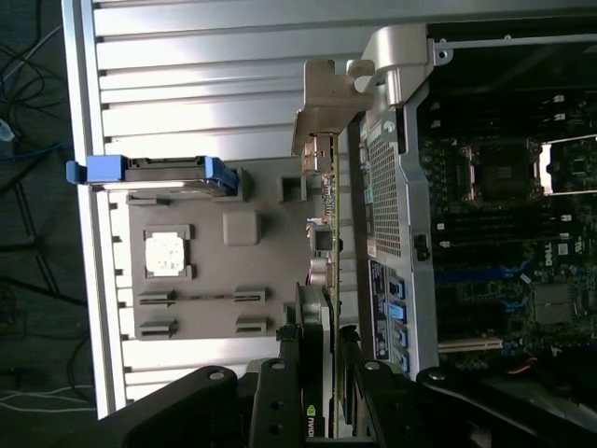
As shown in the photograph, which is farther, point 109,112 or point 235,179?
point 109,112

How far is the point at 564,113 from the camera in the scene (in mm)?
426

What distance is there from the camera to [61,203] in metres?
1.249

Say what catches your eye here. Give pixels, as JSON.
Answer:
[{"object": "gpu", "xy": [325, 270]}]

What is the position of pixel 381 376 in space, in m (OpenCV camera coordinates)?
(0.024, 0.042, 0.103)

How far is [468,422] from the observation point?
8.9 centimetres

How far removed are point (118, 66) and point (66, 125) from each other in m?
1.005

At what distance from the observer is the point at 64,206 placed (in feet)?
4.097

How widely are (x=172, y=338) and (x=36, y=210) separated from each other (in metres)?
1.119

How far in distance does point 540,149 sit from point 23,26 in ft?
5.219

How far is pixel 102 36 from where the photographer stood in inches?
17.31

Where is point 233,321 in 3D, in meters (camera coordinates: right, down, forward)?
(-0.077, 0.112, 0.440)

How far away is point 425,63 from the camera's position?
0.276 m

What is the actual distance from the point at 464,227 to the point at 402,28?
0.243 metres

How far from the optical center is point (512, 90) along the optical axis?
41.9 centimetres

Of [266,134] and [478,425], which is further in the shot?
[266,134]

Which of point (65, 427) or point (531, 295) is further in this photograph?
point (65, 427)

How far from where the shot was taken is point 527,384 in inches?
15.53
